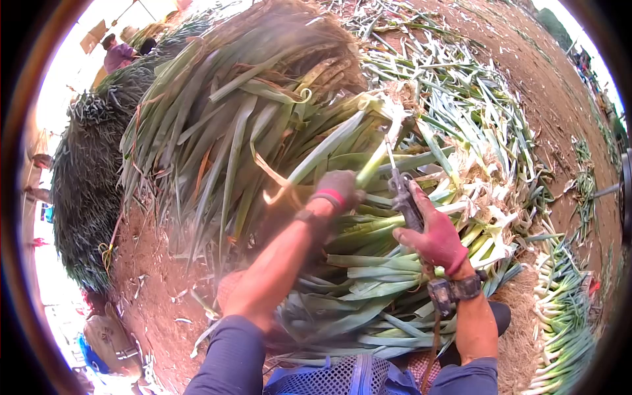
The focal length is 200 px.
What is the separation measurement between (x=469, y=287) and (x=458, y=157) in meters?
0.42

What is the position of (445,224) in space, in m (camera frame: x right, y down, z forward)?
(0.183, 0.038, 0.279)

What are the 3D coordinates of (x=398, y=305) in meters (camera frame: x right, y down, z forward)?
(0.166, 0.251, 0.416)

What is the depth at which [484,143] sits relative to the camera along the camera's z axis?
1.785 ft

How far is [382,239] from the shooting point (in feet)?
1.54

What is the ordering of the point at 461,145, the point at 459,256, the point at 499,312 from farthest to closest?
the point at 461,145 > the point at 499,312 > the point at 459,256

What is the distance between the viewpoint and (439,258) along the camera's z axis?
26.5 cm

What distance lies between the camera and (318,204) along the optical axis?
13.67 inches

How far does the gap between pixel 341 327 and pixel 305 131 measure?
48.3cm

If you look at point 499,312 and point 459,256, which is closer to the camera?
point 459,256

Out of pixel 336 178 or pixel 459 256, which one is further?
pixel 336 178

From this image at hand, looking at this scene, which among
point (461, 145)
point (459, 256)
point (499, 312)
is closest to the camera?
point (459, 256)

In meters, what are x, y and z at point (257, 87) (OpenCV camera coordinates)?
(-0.173, -0.272, 0.408)

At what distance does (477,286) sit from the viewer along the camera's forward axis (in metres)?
0.23

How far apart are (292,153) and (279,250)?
30.4 cm

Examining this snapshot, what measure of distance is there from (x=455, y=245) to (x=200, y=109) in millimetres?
604

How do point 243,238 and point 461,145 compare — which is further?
point 461,145

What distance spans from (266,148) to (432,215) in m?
0.35

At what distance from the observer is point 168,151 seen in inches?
14.68

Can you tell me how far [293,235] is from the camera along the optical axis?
12.13 inches

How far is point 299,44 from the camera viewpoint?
474mm

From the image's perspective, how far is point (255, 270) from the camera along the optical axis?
0.27 meters

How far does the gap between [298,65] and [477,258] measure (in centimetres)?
76.4
